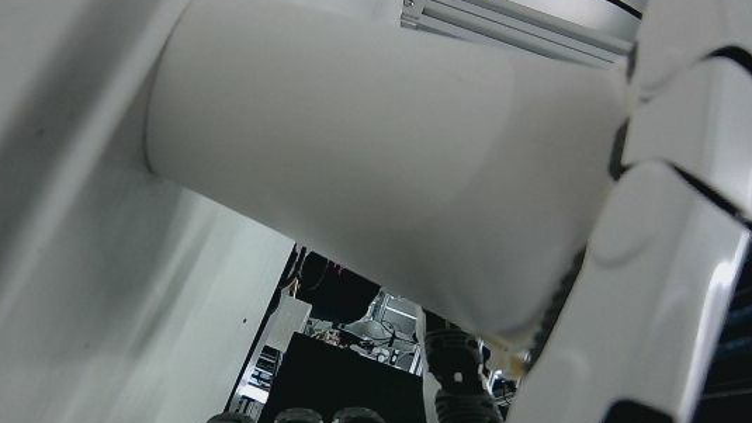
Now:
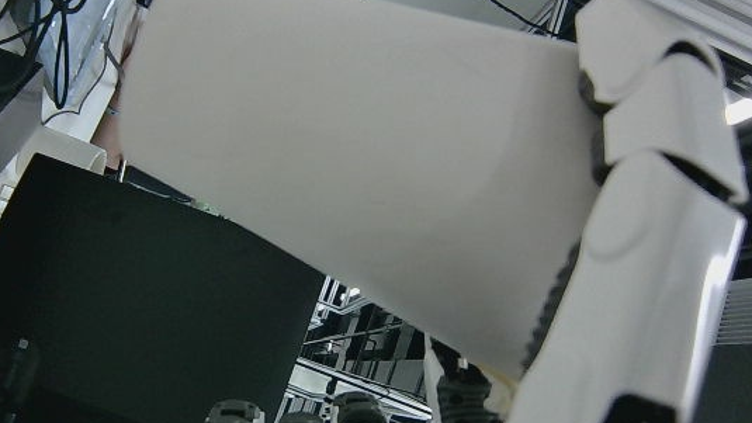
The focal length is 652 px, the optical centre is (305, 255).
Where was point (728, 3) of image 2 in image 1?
out of view
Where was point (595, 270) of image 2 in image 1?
on the gripper
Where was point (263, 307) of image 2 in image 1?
out of view
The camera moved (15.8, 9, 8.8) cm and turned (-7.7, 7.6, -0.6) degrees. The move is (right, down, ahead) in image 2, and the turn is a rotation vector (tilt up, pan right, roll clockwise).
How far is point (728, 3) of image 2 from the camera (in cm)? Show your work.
Match in image 1: out of view, so can't triangulate
Depth ≈ 56.0 cm
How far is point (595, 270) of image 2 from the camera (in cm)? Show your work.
Match in image 1: it moves with the camera, so can't triangulate
Depth ≈ 7.8 cm
